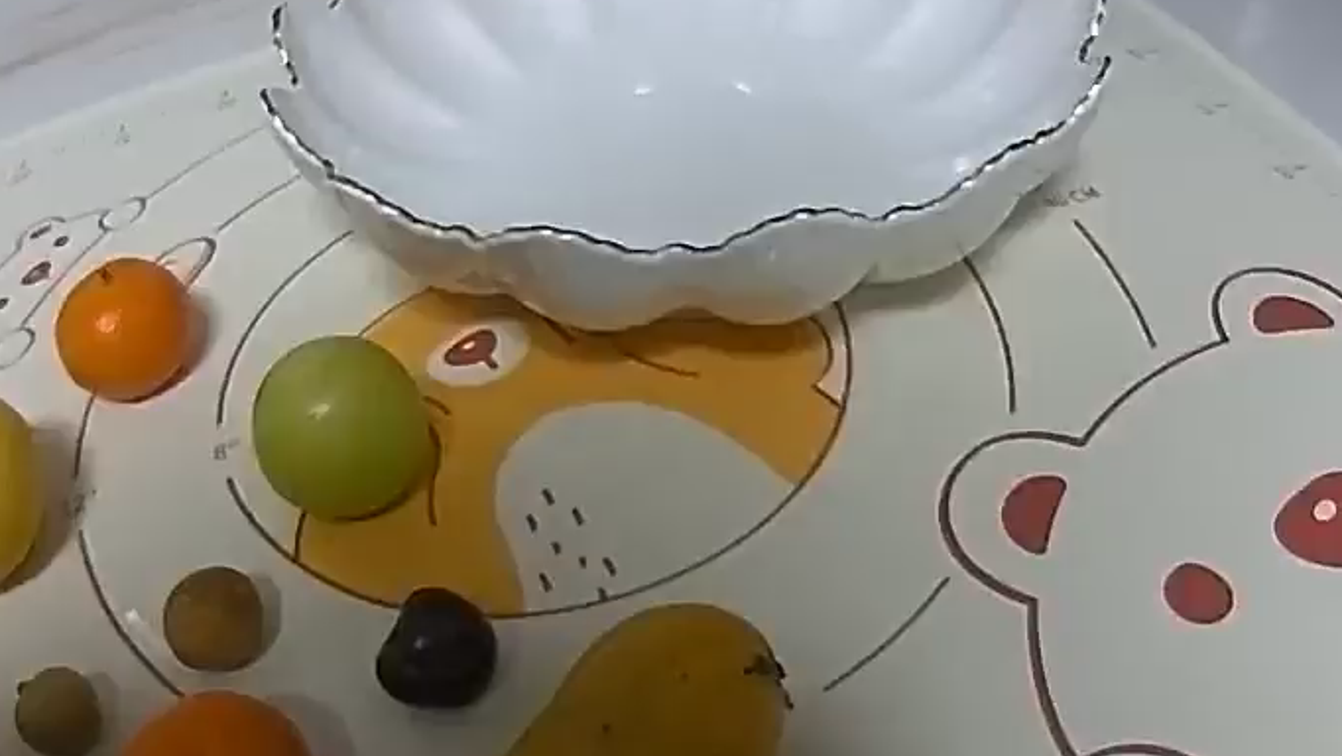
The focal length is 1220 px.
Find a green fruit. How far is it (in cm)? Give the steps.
Position in the image: (345, 443)
Edge pixels: (298, 346), (379, 510)
Size in pixels = √((379 − 298)² + (510 − 346)²) = 183 px
Actual size ≈ 4.9 cm
Distance = focal length × actual size / size in pixels = 1220 × 4.9 / 183 = 32.7 cm
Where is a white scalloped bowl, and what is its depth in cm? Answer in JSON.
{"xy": [630, 97], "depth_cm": 44.9}
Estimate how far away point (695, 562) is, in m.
0.315
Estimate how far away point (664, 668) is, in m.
0.251
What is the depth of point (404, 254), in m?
0.334
